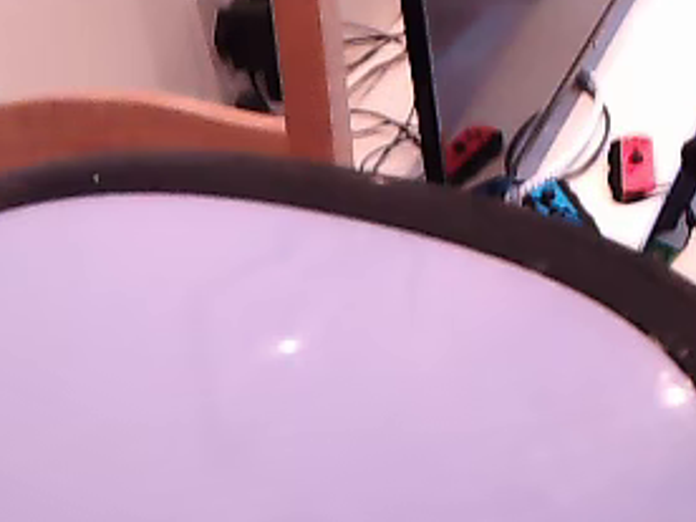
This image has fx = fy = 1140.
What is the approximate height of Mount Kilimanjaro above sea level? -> Mount Kilimanjaro rises approximately 5,895 metres above sea level.
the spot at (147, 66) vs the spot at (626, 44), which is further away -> The spot at (626, 44)
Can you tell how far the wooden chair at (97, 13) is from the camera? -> Roughly 38.8 inches
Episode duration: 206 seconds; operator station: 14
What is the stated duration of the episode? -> The stated duration of the episode is 206 seconds.
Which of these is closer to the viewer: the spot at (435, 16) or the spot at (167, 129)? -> The spot at (167, 129)
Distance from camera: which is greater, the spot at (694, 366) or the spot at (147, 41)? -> The spot at (147, 41)
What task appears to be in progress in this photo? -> No specific task can be made out, as a pale, dark-rimmed surface fills most of the view.
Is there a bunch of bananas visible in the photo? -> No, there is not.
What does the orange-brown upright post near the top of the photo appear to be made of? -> The post appears to be made of wood.
